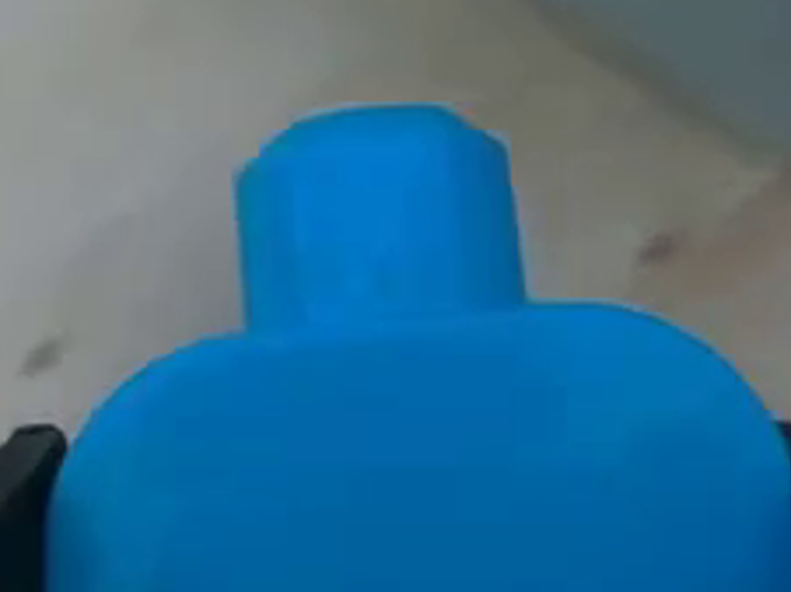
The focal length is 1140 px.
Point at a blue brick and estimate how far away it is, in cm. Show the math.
Position in the image: (418, 534)
Edge pixels: (56, 478), (767, 414)
Apparent size = √((767 − 56)² + (478 − 414)²) = 714 px
Actual size ≈ 5.8 cm
Distance = focal length × actual size / apparent size = 1140 × 5.8 / 714 = 9.3 cm
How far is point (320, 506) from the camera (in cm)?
9.1
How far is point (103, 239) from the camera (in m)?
0.15
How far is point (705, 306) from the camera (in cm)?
15.8
